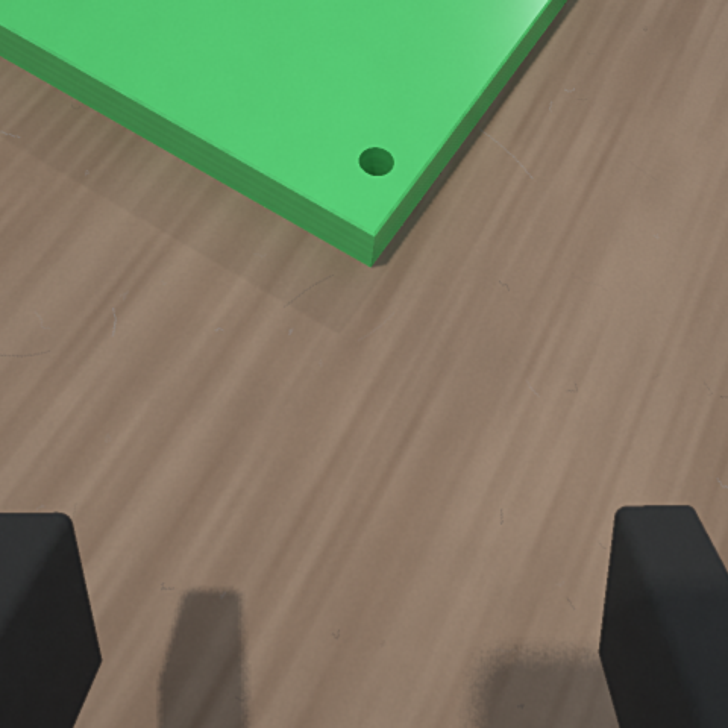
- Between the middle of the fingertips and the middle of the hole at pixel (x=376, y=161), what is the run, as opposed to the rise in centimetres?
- 8.6 cm
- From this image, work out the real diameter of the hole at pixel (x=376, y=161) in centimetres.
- 0.7 cm
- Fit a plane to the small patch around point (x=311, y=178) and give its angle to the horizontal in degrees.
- 0 deg
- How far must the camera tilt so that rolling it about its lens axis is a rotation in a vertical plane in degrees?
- 65 deg
